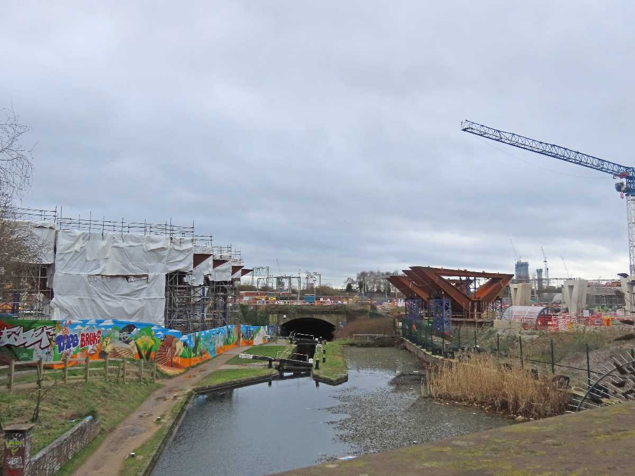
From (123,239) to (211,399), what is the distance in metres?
18.2

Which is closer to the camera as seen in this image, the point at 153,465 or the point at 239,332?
the point at 153,465

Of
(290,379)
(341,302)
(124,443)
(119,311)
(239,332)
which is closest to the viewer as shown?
(124,443)

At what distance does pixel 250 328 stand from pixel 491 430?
4633 centimetres

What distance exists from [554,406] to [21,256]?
21.0 m

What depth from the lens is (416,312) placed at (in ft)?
174

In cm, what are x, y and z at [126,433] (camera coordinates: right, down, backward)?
(-626, 643, -1612)

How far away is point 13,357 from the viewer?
76.3 ft

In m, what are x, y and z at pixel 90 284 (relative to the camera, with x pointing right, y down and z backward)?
(-16.65, 3.42, -36.06)

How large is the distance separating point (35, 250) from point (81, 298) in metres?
11.3

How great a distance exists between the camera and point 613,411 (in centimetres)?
478

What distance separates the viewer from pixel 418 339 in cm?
4469

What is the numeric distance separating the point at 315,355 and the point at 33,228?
22822 millimetres

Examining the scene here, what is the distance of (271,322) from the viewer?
6494cm

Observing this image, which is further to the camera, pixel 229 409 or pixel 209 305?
pixel 209 305

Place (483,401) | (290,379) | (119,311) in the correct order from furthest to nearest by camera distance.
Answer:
(119,311)
(290,379)
(483,401)

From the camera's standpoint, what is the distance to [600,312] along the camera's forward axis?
160 feet

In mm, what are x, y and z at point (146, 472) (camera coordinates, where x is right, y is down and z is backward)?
(-4568, 6255, -13102)

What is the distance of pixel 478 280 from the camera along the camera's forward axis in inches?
2621

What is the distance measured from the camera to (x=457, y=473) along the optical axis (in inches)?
116

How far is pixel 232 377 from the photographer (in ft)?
94.3

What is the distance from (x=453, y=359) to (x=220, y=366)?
15366 mm

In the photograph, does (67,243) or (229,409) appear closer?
(229,409)
